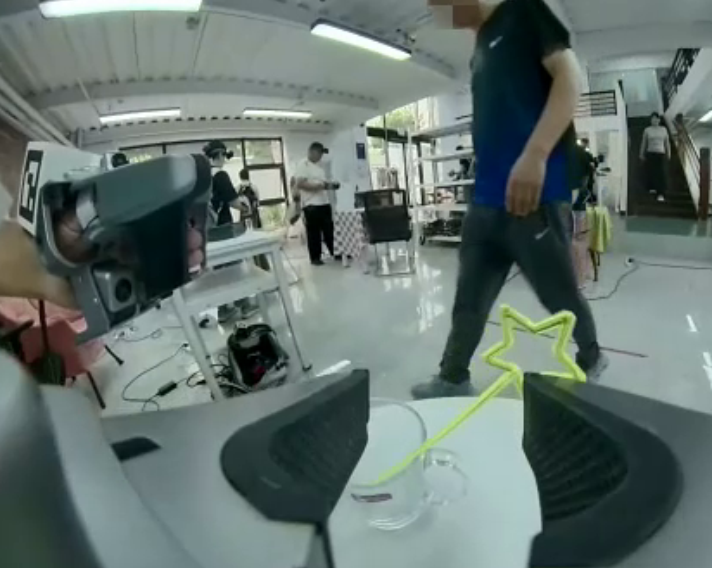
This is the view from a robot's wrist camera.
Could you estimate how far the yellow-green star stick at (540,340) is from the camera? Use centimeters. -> 139.0 centimeters
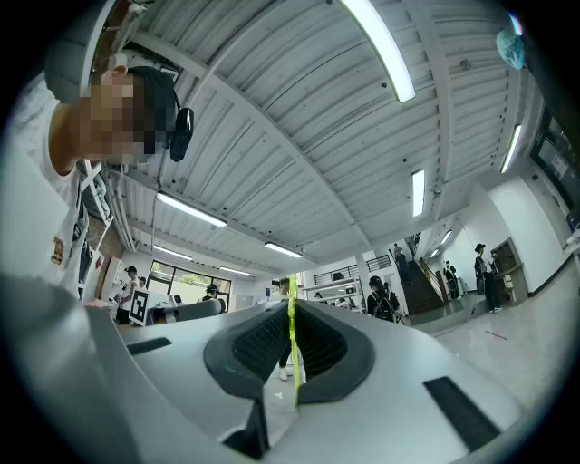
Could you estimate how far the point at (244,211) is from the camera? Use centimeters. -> 266.1 centimeters
